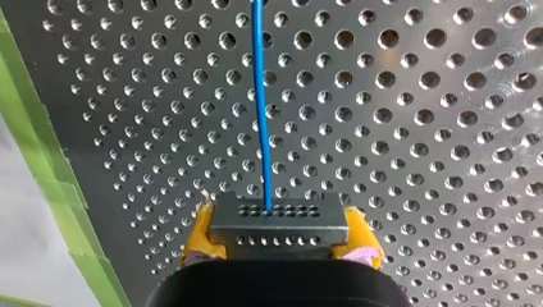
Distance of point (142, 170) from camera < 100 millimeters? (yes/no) no
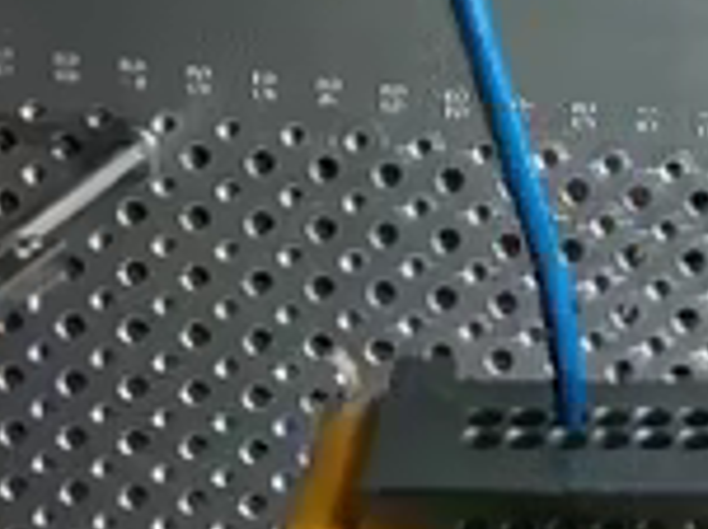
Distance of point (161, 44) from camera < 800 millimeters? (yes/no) yes
